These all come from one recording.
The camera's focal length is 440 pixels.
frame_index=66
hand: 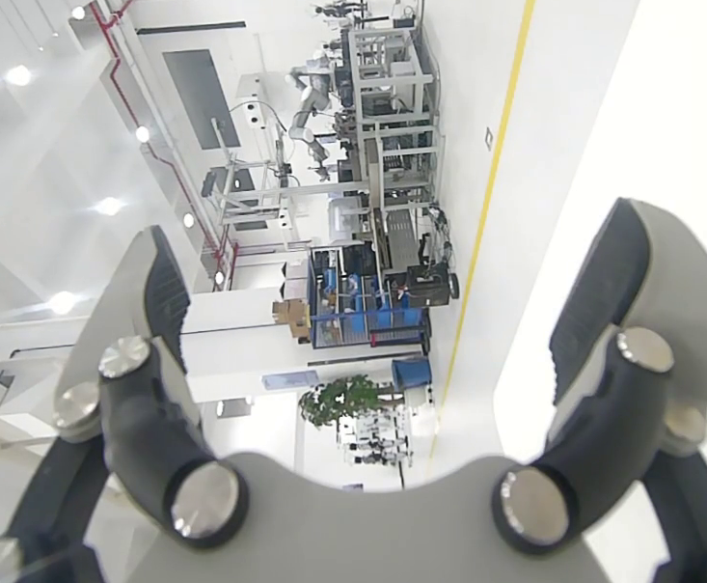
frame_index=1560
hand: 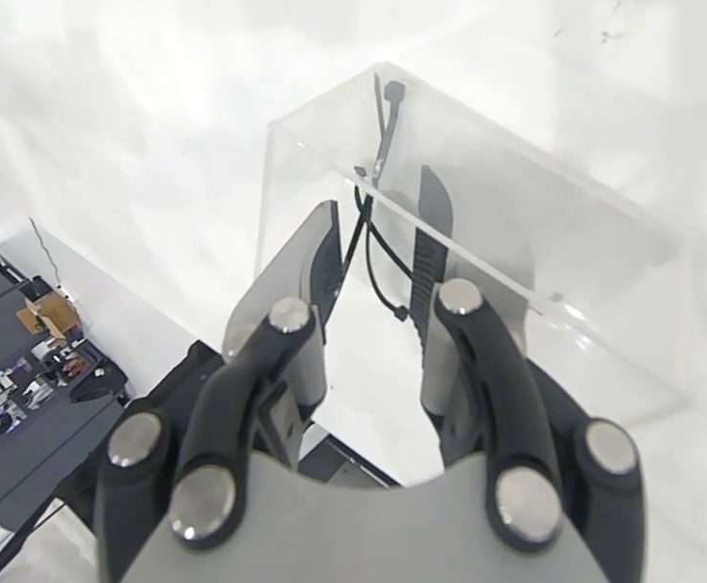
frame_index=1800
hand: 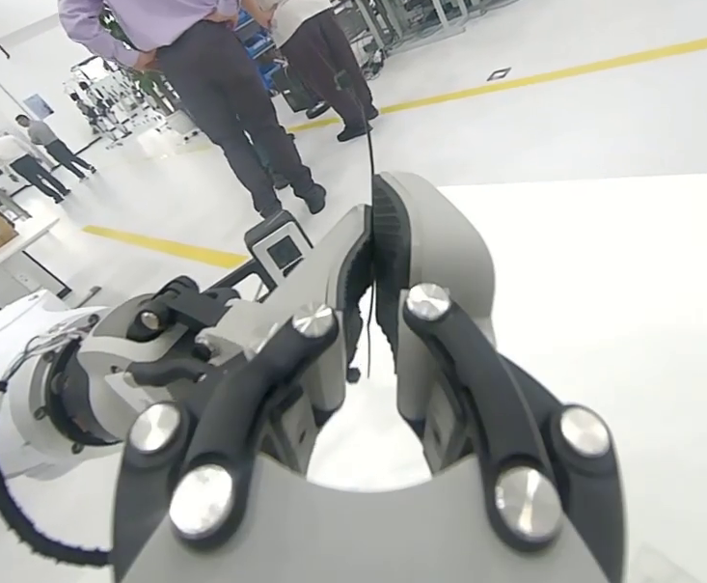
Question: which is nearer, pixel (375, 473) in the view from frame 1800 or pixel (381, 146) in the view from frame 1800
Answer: Pixel (375, 473) in the view from frame 1800

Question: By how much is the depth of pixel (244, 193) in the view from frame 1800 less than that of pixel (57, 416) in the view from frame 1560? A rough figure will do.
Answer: 1.3 m

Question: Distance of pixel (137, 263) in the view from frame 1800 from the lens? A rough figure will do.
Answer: About 3.3 m

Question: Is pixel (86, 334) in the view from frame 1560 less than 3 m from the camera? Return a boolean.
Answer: False

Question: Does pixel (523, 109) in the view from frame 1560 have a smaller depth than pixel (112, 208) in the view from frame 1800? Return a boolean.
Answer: True

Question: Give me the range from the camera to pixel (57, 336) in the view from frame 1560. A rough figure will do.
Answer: About 4.3 m

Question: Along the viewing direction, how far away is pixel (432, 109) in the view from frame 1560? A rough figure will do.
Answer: About 0.1 m

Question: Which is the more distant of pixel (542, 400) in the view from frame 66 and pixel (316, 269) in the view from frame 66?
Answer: Pixel (316, 269) in the view from frame 66

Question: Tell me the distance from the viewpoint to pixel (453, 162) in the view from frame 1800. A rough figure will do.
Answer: About 2.0 m

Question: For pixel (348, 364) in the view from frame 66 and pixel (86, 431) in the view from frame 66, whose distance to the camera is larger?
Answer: Pixel (348, 364) in the view from frame 66

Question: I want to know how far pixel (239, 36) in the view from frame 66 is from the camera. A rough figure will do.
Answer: About 5.6 m

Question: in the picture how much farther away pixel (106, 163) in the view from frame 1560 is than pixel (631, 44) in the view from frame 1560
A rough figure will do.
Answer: About 0.2 m

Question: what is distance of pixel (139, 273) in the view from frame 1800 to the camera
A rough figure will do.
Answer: About 3.1 m

